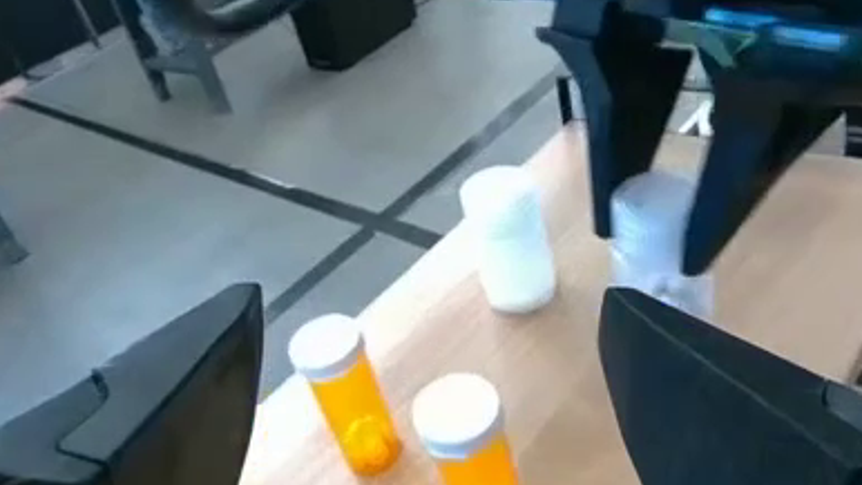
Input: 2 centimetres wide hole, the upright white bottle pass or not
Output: No.
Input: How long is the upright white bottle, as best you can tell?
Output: ~7 centimetres.
